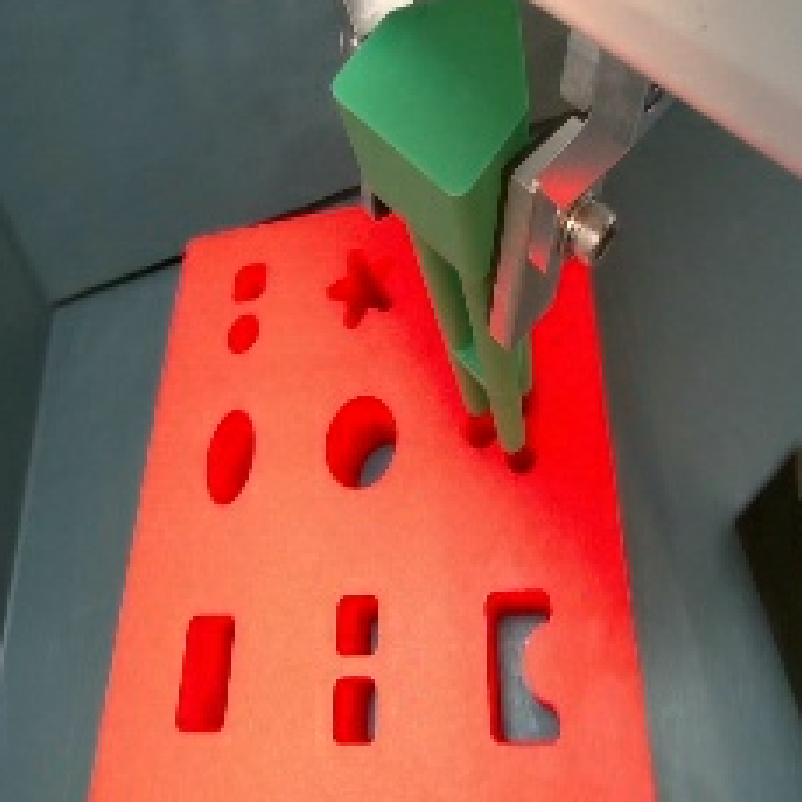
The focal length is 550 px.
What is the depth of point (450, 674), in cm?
21.8
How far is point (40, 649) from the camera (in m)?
0.316
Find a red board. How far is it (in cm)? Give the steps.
Position in the image: (271, 593)
Opposite edges: (141, 506), (614, 506)
Span in the image = 614 − 141 = 473 px
Actual span ≈ 22.6 cm
Distance from the camera = focal length × actual span ÷ span in the image = 550 × 22.6 ÷ 473 = 26.3 cm
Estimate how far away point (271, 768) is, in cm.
22.0
